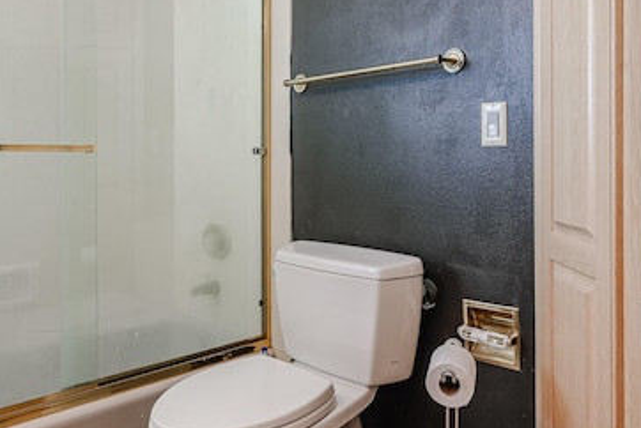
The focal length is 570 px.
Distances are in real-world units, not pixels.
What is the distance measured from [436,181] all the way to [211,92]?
94cm

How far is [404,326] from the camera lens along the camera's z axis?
161cm

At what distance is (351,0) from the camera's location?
1.79 meters

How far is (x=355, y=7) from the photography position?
1.79 m

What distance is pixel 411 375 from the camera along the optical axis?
5.73 feet

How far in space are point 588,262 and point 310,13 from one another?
1242 millimetres

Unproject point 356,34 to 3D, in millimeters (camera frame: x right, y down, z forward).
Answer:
(114, -576, 1790)

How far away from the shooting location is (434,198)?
1633 millimetres

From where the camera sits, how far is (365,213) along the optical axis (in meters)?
1.82

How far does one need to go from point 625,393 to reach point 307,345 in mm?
884

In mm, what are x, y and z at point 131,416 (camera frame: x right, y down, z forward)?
(-598, 632, 1830)

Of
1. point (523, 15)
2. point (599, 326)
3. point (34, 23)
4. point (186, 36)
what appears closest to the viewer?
point (599, 326)

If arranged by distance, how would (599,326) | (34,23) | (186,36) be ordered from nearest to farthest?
(599,326), (34,23), (186,36)

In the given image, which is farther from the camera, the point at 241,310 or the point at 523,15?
the point at 241,310

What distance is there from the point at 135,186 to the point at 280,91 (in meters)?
0.62

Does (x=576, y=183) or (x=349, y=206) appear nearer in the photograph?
(x=576, y=183)

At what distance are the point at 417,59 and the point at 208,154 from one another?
881mm

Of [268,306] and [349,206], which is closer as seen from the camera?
[349,206]

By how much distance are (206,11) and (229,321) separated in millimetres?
1172

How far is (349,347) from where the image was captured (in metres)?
1.62

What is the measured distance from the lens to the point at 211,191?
2146mm

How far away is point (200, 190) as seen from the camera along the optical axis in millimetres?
2127

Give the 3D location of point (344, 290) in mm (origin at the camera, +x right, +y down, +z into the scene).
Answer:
(61, 207, 1607)
